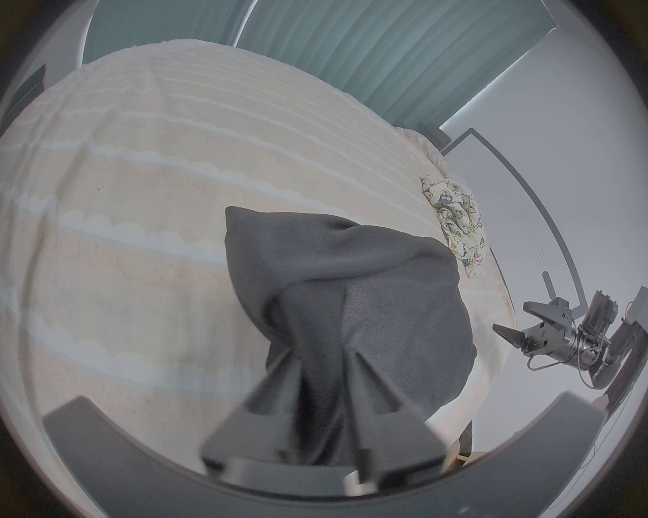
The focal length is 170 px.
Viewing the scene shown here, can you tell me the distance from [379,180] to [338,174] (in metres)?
0.111

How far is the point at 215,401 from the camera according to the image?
0.221ft

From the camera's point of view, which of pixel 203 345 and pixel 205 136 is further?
pixel 205 136

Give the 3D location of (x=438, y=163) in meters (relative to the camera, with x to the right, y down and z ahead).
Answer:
(0.673, -0.563, 0.832)

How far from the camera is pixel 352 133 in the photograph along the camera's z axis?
374mm

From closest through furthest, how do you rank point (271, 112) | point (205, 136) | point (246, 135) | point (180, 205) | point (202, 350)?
1. point (202, 350)
2. point (180, 205)
3. point (205, 136)
4. point (246, 135)
5. point (271, 112)

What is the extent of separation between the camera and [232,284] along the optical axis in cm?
10.4

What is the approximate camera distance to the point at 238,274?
0.103 metres

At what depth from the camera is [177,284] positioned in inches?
3.32

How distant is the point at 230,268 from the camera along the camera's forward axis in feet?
0.347

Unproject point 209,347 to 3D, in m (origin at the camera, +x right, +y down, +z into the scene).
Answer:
(-0.063, 0.049, 0.080)

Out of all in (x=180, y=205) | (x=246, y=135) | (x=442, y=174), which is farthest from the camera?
(x=442, y=174)

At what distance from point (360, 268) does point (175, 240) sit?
0.134 metres

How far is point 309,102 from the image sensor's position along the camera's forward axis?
351 mm

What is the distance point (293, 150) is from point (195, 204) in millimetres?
148

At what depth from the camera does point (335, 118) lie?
0.371 m

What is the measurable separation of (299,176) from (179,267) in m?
0.149

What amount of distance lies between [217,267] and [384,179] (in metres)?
0.331

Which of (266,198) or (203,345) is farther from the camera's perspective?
(266,198)

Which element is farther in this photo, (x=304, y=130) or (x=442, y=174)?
(x=442, y=174)

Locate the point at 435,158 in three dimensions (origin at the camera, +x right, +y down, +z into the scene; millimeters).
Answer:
(675, -609, 855)

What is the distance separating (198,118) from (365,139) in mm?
393

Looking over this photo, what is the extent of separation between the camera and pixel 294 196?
0.544 feet
